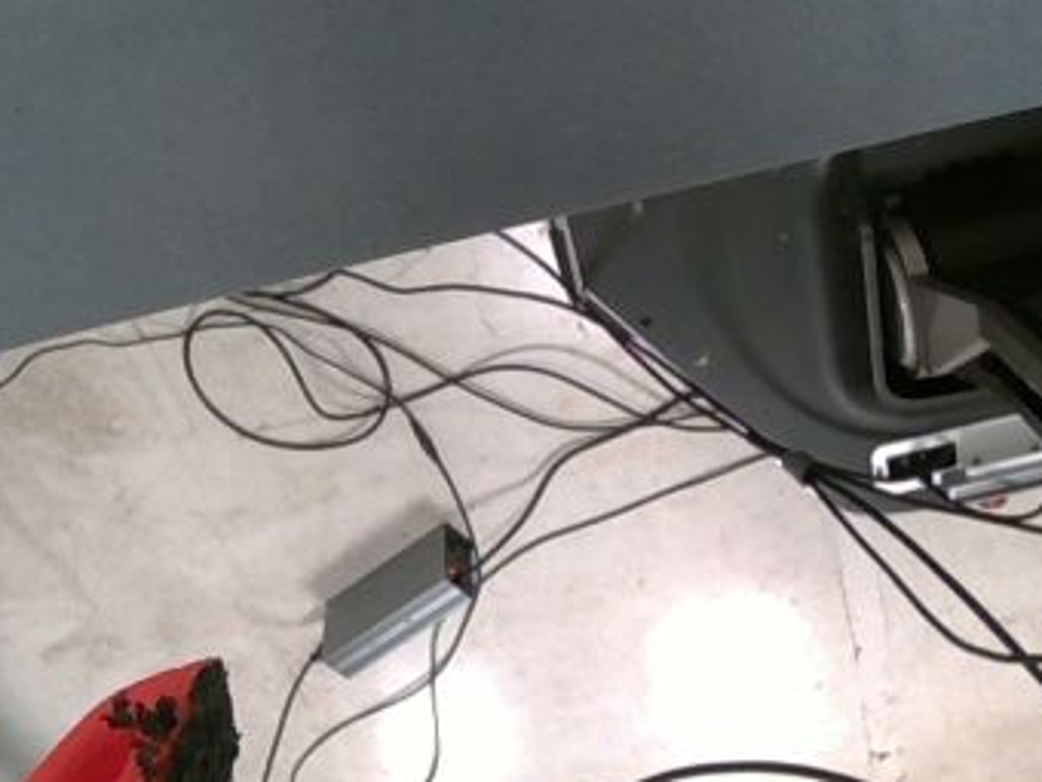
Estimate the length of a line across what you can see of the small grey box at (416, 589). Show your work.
Actual size ≈ 23.3 cm
Edge pixels: (322, 654), (471, 552)
Apparent size = √((471 - 322)² + (654 - 552)²) = 181 px
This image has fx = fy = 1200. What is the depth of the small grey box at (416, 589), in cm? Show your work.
Depth = focal length · actual size / apparent size = 1200 · 23.3 / 181 = 154.5 cm
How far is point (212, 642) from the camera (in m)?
1.653
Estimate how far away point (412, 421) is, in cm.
145.2
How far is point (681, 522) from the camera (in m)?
1.612
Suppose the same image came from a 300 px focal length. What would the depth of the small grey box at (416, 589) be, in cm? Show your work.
Depth = focal length · actual size / apparent size = 300 · 23.3 / 181 = 38.6 cm
